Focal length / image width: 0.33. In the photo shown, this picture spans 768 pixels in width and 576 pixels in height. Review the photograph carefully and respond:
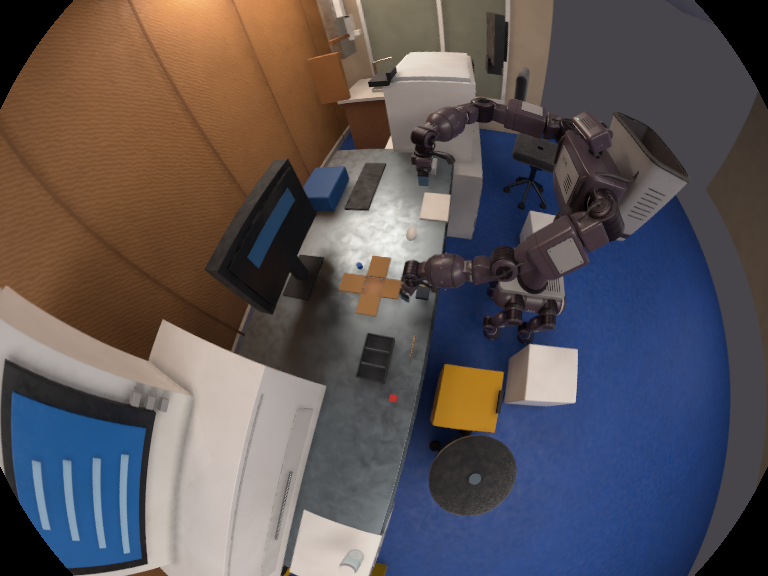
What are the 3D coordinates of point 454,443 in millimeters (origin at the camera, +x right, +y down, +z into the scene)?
(336, 741, 1029)

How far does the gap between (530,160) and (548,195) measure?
31.31 inches

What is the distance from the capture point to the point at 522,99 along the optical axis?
1.368 metres

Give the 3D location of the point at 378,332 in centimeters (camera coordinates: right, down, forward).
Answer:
(-2.5, 19.9, 113.0)

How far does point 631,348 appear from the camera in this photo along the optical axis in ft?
4.770

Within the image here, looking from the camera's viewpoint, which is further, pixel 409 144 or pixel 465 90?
pixel 409 144

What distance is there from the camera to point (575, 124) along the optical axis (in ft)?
1.704

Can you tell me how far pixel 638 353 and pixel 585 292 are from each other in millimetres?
815

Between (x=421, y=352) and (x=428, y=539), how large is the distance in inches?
59.13

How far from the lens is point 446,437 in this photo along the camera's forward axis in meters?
1.511

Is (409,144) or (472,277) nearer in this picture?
(472,277)

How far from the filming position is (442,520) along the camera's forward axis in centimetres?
121.4

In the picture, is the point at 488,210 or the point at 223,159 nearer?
the point at 223,159

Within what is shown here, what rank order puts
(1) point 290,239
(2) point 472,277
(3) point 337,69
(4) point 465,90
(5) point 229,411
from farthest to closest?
1. (3) point 337,69
2. (4) point 465,90
3. (1) point 290,239
4. (2) point 472,277
5. (5) point 229,411

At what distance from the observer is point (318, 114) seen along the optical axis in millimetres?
2613

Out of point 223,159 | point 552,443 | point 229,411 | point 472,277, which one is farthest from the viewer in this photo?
point 223,159

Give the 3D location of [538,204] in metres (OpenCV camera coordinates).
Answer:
(1.653, -0.893, 2.286)

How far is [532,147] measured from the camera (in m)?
1.832

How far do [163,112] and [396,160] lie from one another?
5.564 feet

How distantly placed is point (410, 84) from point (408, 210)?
2.728 ft

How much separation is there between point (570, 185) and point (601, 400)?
5.883ft

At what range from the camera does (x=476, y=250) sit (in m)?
2.143

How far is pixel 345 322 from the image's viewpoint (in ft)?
3.860
